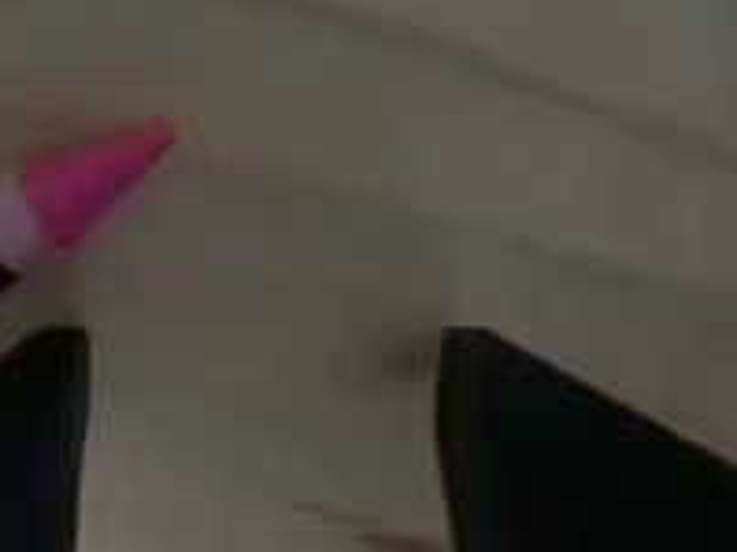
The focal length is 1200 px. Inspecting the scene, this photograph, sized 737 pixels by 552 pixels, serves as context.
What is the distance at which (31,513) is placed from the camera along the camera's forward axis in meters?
0.08

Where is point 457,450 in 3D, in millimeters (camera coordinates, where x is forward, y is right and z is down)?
(105, 7, 14)

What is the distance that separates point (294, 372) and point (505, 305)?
2.0 cm

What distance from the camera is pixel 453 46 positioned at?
0.10m

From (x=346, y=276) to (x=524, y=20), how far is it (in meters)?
0.03

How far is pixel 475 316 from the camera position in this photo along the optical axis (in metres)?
0.11

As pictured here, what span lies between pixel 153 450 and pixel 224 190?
27 mm

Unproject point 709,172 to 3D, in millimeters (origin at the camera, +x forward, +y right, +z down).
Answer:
(112, 29, -9)

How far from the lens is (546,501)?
88 mm

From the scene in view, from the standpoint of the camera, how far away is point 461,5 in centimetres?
9.9

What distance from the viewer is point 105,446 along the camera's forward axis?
0.363 feet

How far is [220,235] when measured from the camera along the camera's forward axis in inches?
4.07

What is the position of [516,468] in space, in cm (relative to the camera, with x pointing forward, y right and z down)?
(9.3, 1.0, 1.4)

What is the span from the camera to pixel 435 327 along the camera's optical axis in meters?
0.11

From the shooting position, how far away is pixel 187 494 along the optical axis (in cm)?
11.6

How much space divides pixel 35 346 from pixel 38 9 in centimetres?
2.7
